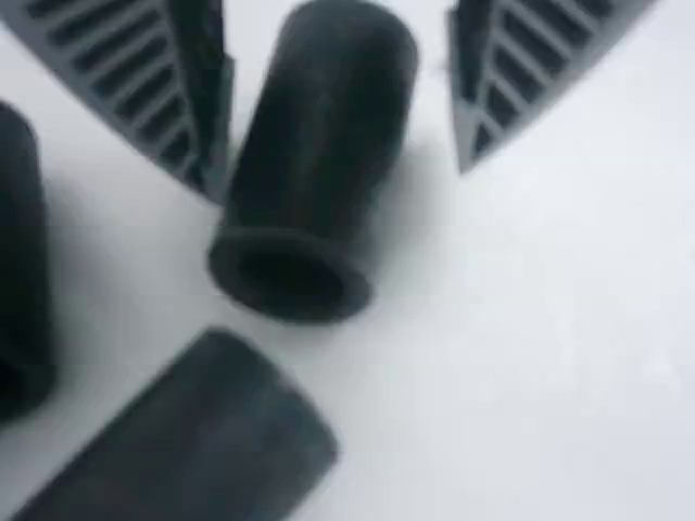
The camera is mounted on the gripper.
(1) how far away is the spot at pixel (344, 90) from the camera in this shot
Report lengths in centimeters. Round it.
Solution: 10 centimeters
(2) Say the depth of the black sleeve at pixel (315, 163). Report lengths in centimeters. Round it.
Solution: 10 centimeters
(3) From the camera's point of view, which is nearer: the spot at pixel (343, 441) or the spot at pixel (168, 268)?
Solution: the spot at pixel (168, 268)
